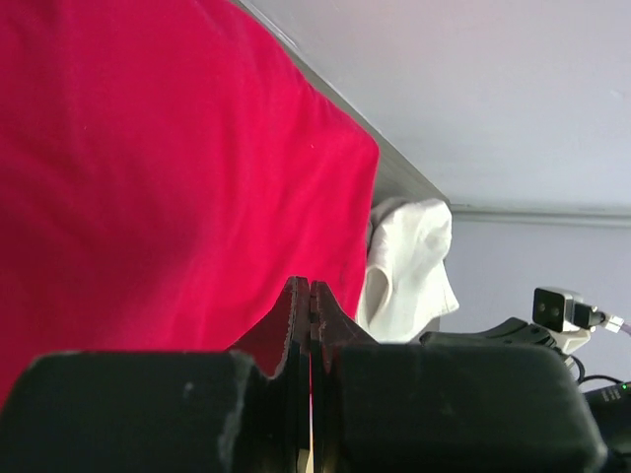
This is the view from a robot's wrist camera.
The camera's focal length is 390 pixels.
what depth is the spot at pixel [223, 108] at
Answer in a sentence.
It's about 157 mm away.
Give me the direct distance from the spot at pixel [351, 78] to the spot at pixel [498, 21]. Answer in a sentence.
It's about 120 mm.
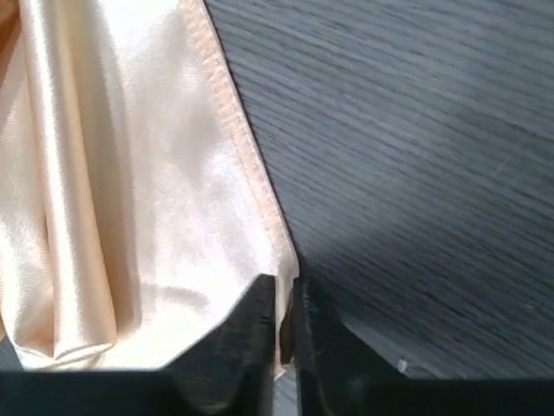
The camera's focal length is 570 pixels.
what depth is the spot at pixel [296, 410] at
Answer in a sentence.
It's about 164 mm away.
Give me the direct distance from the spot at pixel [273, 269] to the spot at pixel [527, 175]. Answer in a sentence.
It's about 69 mm.
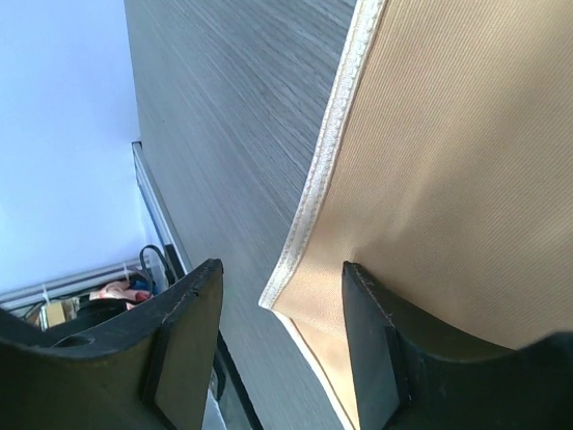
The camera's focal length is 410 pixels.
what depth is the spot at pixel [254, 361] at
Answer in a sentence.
It's about 315 mm away.
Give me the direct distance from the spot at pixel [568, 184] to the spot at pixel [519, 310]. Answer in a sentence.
It's about 32 mm.
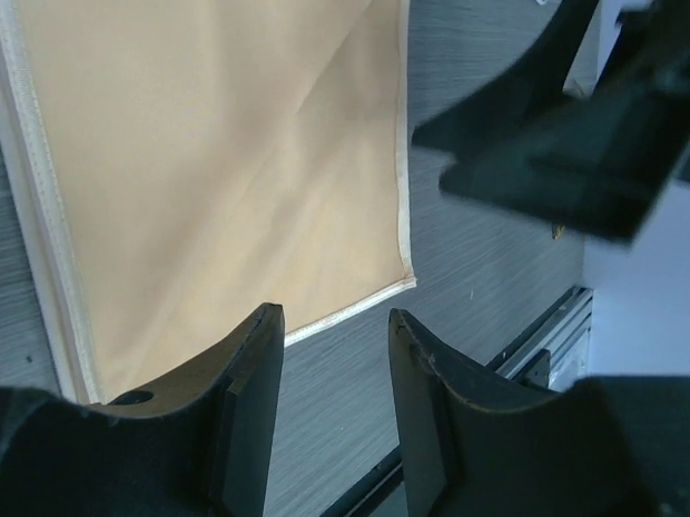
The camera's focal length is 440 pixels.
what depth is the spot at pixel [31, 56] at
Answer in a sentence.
It's about 160 mm away.
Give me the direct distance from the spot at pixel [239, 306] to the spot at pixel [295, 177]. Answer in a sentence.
It's about 81 mm.
